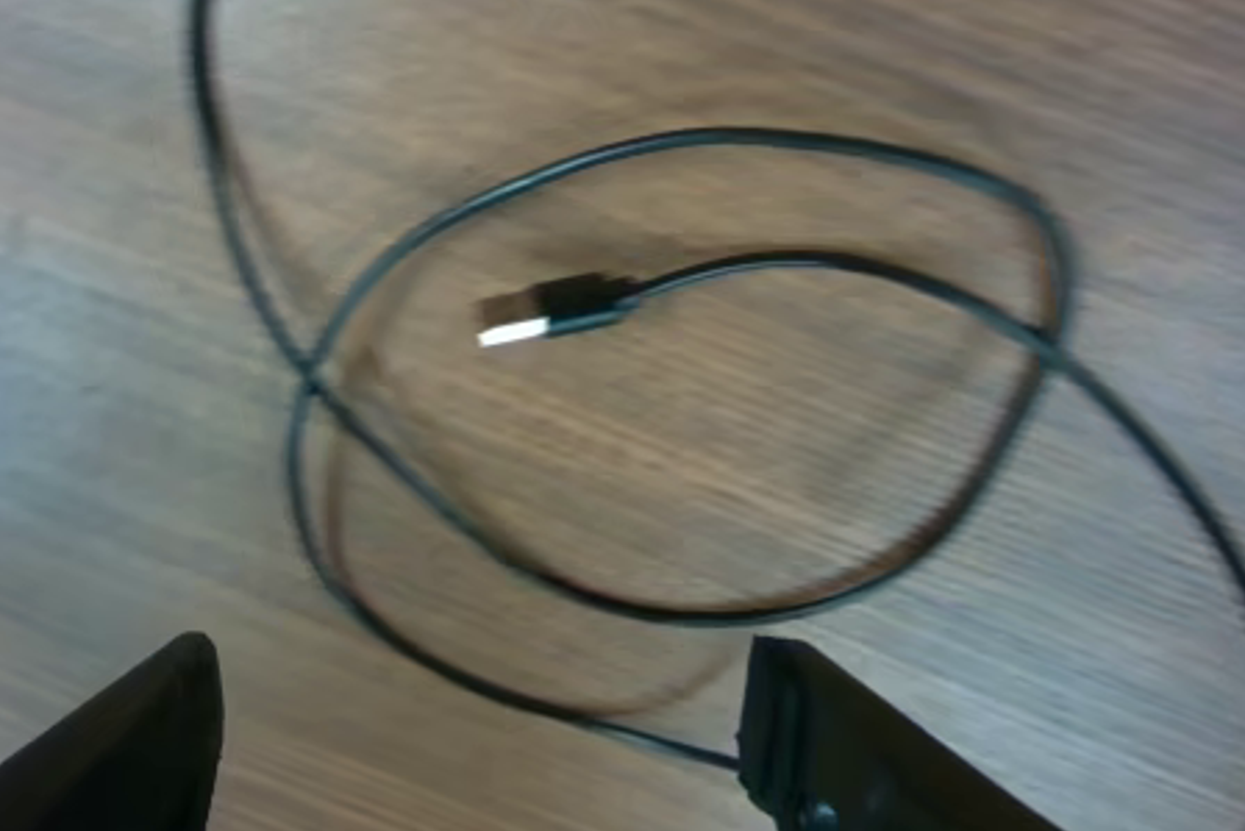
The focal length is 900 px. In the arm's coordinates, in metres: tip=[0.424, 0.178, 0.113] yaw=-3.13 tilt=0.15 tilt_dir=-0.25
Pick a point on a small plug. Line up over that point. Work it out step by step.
Small plug: at (571, 307)
Where the gripper would land: (576, 312)
Error right in the picture ≈ -0.002 m
Error up in the picture ≈ 0.001 m
Picture right, in the arm's axes = (cos(yaw), sin(yaw)) = (cos(-3.13), sin(-3.13)) = (-1.000, -0.012)
Picture up, in the arm's axes = (-sin(yaw), cos(yaw)) = (0.012, -1.000)
Move = error right · picture right + error up · picture up = -0.002 · (-1.000, -0.012) + 0.001 · (0.012, -1.000) = (0.002, -0.001) m
New position = tip + move = (0.424, 0.178) + (0.002, -0.001) = (0.426, 0.177) m
Distance to move = √(0.002² + (-0.001)²) = 0.002 m
Already lined up (within 0.02 m)? 0.002 < 0.02, so yes
